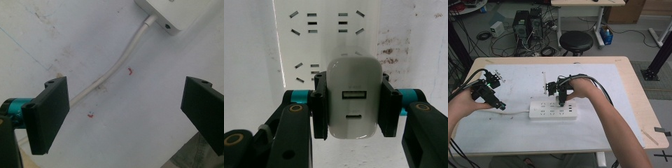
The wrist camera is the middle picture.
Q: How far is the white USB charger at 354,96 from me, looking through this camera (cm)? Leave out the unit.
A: 9.3
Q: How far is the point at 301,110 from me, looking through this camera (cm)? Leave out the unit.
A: 7.4
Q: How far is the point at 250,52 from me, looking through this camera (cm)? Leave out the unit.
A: 15.9
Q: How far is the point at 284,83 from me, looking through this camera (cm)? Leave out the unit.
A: 14.3
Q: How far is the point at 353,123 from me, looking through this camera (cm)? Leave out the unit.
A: 9.8
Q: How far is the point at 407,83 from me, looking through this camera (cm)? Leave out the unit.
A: 18.0
